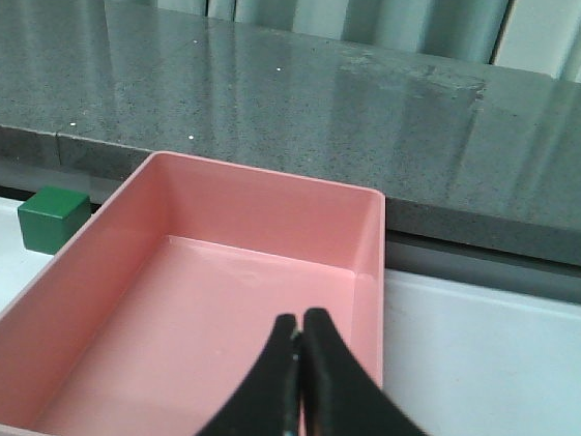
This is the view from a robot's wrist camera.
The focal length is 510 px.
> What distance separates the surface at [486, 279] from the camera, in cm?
56.6
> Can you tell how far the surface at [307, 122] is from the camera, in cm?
66.0
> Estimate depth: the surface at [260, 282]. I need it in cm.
52.1
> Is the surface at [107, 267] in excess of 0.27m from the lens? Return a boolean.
true
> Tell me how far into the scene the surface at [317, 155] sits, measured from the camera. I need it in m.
0.580
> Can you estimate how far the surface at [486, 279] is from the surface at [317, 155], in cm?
23.3
